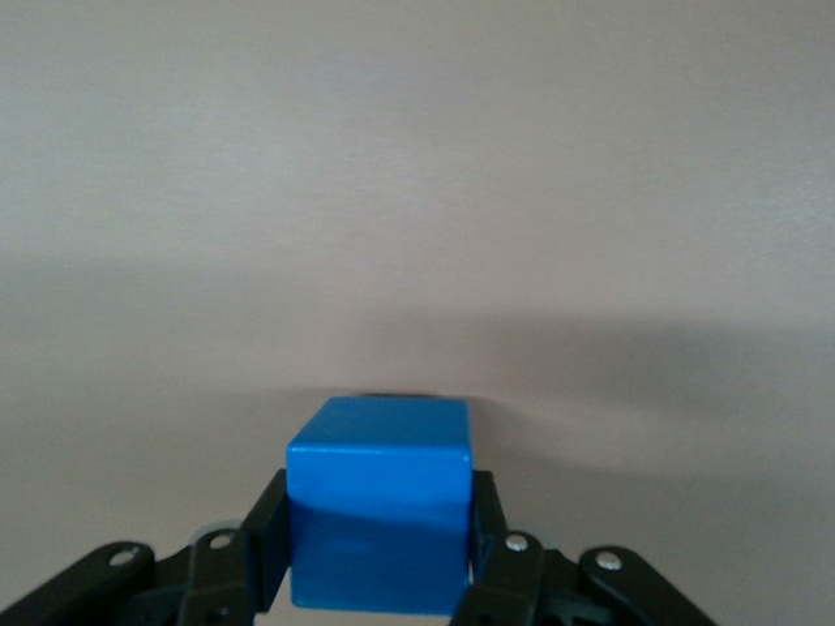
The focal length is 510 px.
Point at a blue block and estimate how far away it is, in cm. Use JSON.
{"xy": [379, 463], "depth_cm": 13.3}
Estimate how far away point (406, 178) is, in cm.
18.6
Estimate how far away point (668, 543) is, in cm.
19.6
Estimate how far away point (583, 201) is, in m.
0.181
